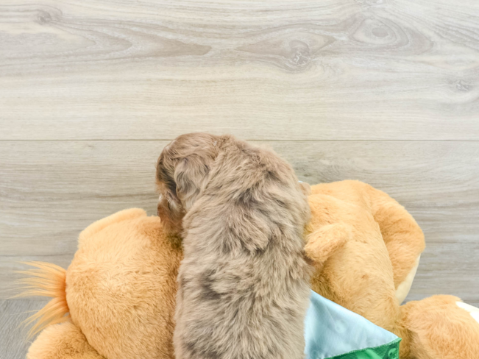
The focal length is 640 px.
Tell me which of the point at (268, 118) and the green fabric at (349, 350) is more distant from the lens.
The point at (268, 118), by depth.
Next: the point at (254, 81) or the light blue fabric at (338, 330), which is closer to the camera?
The light blue fabric at (338, 330) is closer to the camera.
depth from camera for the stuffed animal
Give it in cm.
Looks like 59.8 cm.
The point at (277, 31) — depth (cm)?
Close to 68.4 cm.
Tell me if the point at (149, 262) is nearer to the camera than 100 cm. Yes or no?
yes
